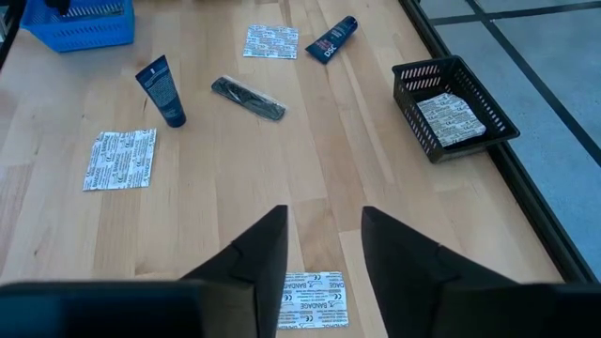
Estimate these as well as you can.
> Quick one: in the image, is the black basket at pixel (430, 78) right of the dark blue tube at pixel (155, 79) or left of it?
Right.
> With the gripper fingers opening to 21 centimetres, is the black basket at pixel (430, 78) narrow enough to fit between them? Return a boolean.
True
